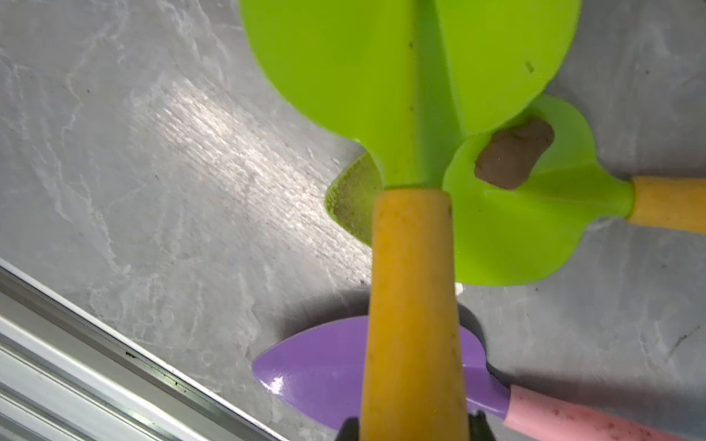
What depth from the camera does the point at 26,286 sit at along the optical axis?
0.740ft

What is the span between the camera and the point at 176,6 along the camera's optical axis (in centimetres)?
15.2

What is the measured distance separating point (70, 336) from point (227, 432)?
92 millimetres

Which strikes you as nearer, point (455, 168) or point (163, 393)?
point (455, 168)

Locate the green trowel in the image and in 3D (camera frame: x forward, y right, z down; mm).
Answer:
[409,31], at (81, 12, -37)

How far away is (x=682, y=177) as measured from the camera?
5.14 inches

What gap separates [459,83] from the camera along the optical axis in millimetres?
84

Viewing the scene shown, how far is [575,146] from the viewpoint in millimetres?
132

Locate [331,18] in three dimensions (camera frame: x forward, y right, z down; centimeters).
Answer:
(8.5, -0.4, -4.0)

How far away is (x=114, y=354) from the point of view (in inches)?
8.97

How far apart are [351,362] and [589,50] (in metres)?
0.151

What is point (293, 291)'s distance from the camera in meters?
0.183

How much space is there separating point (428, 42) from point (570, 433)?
6.40 inches

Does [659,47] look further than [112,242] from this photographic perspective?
No

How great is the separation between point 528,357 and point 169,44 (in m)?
0.191

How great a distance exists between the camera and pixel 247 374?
0.204 m

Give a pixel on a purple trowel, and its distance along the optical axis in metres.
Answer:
(321, 371), 0.178 metres

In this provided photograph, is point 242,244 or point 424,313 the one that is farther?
point 242,244

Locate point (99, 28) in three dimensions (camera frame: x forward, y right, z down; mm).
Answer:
(161, -91, -66)
